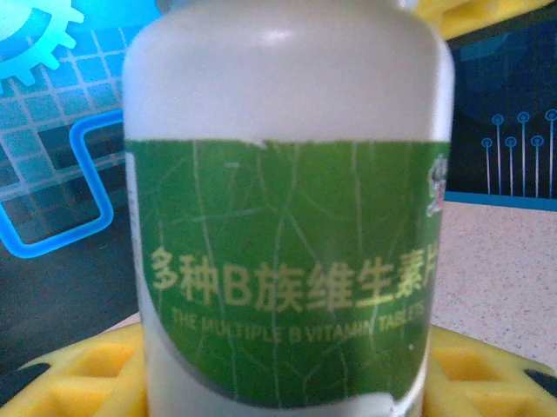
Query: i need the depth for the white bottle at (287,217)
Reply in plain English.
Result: The z-distance from the camera to the white bottle at (287,217) is 4 cm.
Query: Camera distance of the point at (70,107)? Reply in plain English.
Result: The z-distance from the camera to the point at (70,107) is 45 cm.
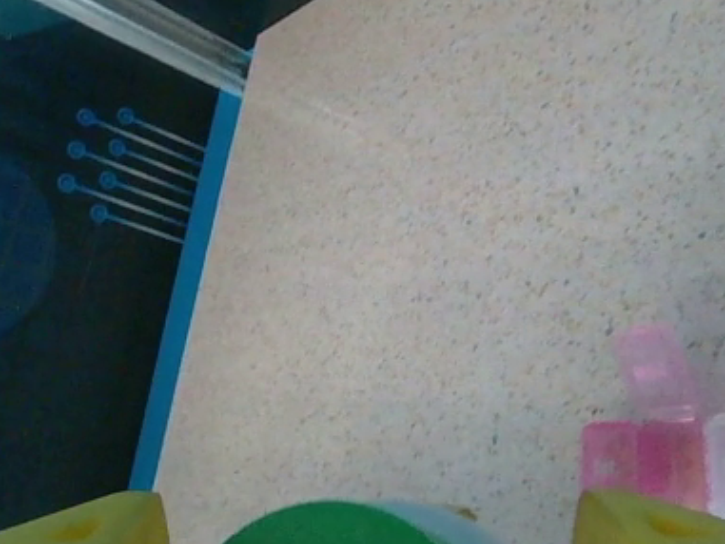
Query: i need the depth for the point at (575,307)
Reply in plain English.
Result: The z-distance from the camera to the point at (575,307) is 39 cm.
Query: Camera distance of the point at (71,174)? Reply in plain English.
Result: The z-distance from the camera to the point at (71,174) is 74 cm.
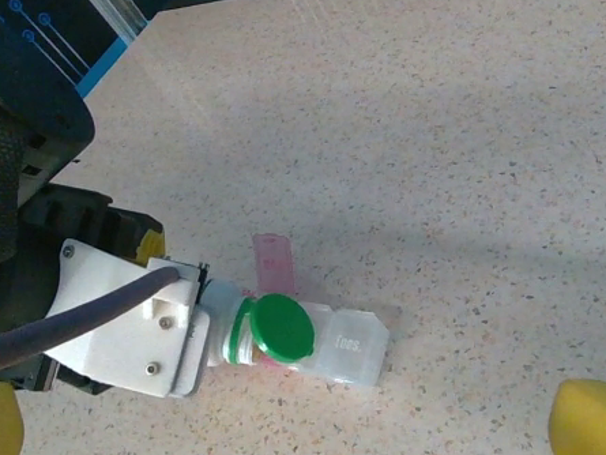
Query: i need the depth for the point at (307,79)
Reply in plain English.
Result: The z-distance from the camera to the point at (307,79) is 51 cm.
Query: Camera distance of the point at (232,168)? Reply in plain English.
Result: The z-distance from the camera to the point at (232,168) is 48 cm.
